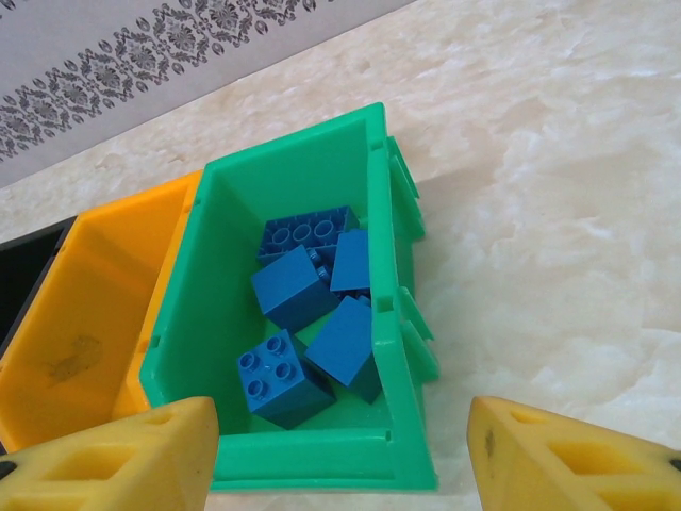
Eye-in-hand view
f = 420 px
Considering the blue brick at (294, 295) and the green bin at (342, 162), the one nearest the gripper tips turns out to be the blue brick.
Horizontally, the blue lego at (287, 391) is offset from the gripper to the left.
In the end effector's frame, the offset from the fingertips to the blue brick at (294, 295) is 2.6 centimeters to the left, 4.8 centimeters down and 13.5 centimeters forward.
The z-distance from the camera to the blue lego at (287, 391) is 19.7 centimeters.
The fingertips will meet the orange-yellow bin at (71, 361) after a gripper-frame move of 17.7 centimeters to the left, 10.7 centimeters down and 14.9 centimeters forward.
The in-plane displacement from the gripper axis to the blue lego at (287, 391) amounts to 2.5 centimeters to the left and 6.9 centimeters down.
